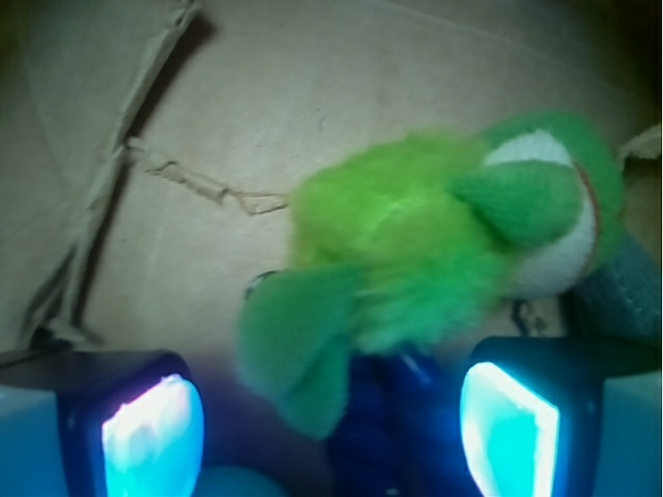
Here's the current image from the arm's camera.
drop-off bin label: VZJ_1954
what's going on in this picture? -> a fluffy green plush toy lies on a brownish cardboard-like surface, with two glowing gripper fingers at the bottom of the view.
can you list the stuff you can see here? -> a green and white plush toy, torn cardboard, a dark blue object, and two glowing gripper fingers.
how far is it the surface at (202, 296) to the fluffy green plush toy near (414, 238) -> The actual distance between the surface at (202, 296) and the fluffy green plush toy near (414, 238) is close to 58 mm.
Looking at this photo, would you say the surface at (202, 296) is nearer to the camera than the fluffy green plush toy near (414, 238)? Write 1 for yes and 0 for no. -> 0
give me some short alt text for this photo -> a green plush toy on torn cardboard, seen from between two brightly lit gripper fingers.
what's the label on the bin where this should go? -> VZJ_1954
How far from the camera would you say the surface at (424, 70) is? -> The surface at (424, 70) appears at a camera distance of 89 mm.
